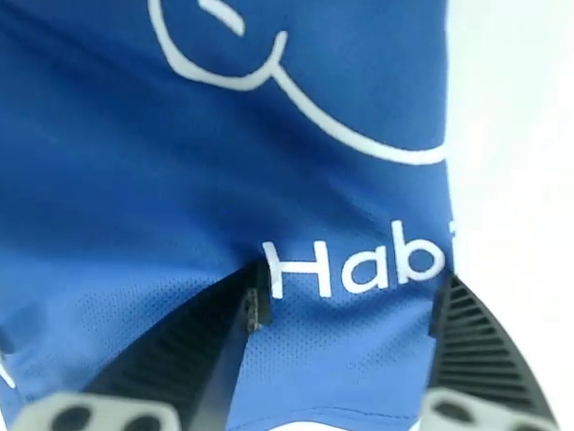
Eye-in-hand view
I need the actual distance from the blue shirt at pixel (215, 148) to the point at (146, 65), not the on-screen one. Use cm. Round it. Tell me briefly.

Between the blue shirt at pixel (215, 148) and the point at (146, 65), the distance is 3 centimeters.

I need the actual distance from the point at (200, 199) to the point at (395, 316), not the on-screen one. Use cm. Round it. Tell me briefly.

Between the point at (200, 199) and the point at (395, 316), the distance is 7 centimeters.

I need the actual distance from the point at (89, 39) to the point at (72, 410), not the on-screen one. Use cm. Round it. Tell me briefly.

Between the point at (89, 39) and the point at (72, 410), the distance is 8 centimeters.

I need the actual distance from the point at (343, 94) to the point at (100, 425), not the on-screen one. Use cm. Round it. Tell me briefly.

Between the point at (343, 94) and the point at (100, 425), the distance is 9 centimeters.

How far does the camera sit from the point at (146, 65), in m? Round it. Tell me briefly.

Along the camera's viewing axis, the point at (146, 65) is 0.11 meters out.

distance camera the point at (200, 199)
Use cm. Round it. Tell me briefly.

The range from the camera to the point at (200, 199) is 13 centimeters.

